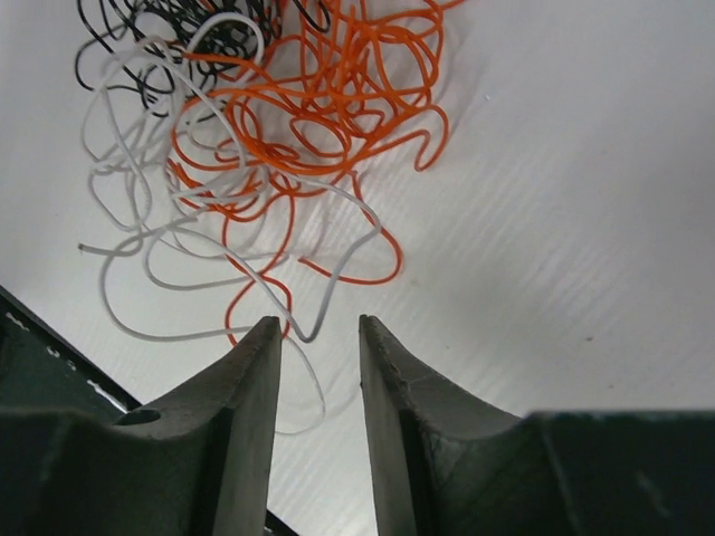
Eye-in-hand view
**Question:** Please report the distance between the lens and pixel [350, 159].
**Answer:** Somewhere near 199 mm.

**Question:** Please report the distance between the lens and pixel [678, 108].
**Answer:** Somewhere near 171 mm.

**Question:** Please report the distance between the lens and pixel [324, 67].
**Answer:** Somewhere near 192 mm.

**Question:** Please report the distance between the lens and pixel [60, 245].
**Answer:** Somewhere near 258 mm.

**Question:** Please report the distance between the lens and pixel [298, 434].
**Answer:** Somewhere near 240 mm.

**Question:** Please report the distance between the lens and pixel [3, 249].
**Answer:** Somewhere near 271 mm.

